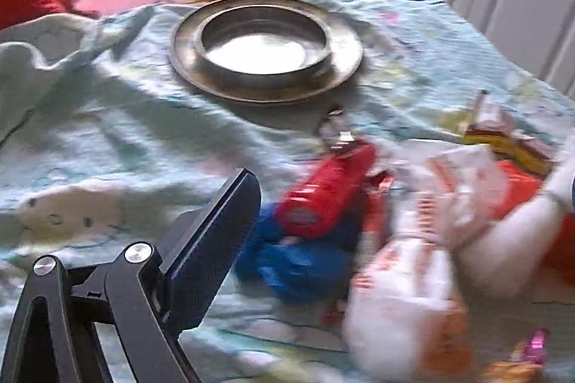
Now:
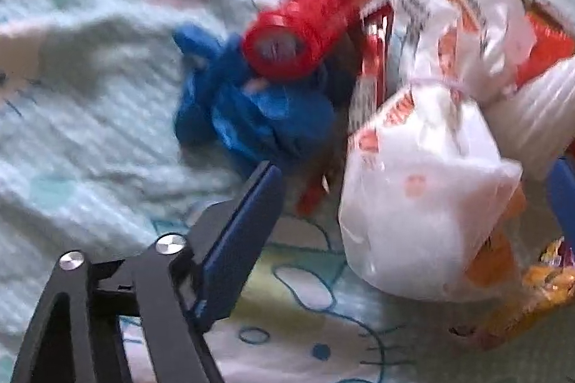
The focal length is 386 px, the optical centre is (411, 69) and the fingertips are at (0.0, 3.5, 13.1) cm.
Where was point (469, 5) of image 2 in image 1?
[447, 168]
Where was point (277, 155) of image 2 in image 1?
[303, 289]
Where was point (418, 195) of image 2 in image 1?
[393, 318]
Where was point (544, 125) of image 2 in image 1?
[507, 259]
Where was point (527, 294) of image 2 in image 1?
[484, 381]
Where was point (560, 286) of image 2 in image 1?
[515, 376]
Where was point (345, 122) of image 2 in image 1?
[355, 263]
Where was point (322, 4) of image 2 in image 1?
[334, 179]
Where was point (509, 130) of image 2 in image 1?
[479, 264]
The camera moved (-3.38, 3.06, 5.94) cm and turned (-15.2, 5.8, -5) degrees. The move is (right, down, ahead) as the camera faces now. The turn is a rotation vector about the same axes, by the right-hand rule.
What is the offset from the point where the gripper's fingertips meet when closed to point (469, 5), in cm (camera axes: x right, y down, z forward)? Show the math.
In image 1: (447, 168)
Lens distortion: small
With the camera's turn undone = (447, 168) rotated by (15.2, -5.8, 5) degrees = (403, 64)
Shift in x = 403 - 469 = -66 px
Pixels from centre = 403 - 411 = -8 px
Depth = (focal length * move right - pixels from centre * move ahead) / shift = (386 * (-3.38) - (-8) * 5.94) / (-66) = (-1304.68 - (-47.52)) / (-66) = -1257.16 / (-66) = 19.0 cm
Right of the camera = (x - centre x) * depth / focal length = (469 - 411) * 19.0 / 386 = 2.9 cm
Down from the camera = (y - centre y) * depth / focal length = (5 - 69) * 19.0 / 386 = -3.2 cm
From the fingertips = (right, down, depth) - fingertips = (2.9, -3.2, 19.0) - (0.0, 3.5, 13.1) = (2.9, -6.7, 5.9) cm
Would closing now pinch that exact spot? no
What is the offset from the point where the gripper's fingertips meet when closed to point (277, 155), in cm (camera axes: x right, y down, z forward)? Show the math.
In image 1: (303, 289)
Lens distortion: too large to triangulate
Estimated depth ~ 13.5 cm
Right of the camera ~ -5.0 cm
Down from the camera ~ 3.2 cm
From the fingertips = (right, down, depth) - fingertips = (-5.0, 3.2, 13.5) - (0.0, 3.5, 13.1) = (-5.0, -0.3, 0.4) cm
Would closing now pinch that exact spot? maybe
